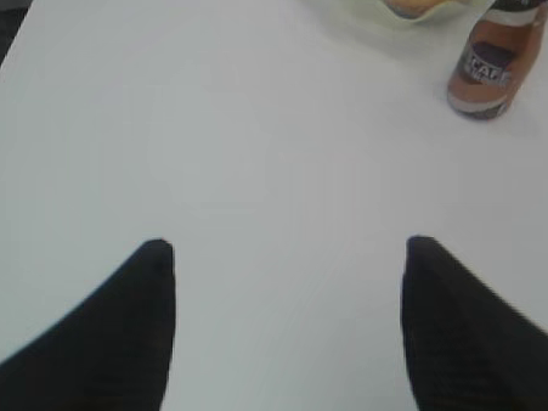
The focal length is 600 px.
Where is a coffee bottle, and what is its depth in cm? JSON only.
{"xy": [501, 51], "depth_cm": 47.9}
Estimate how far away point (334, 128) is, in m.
0.528
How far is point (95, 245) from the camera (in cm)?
44.7
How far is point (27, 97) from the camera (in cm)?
53.0
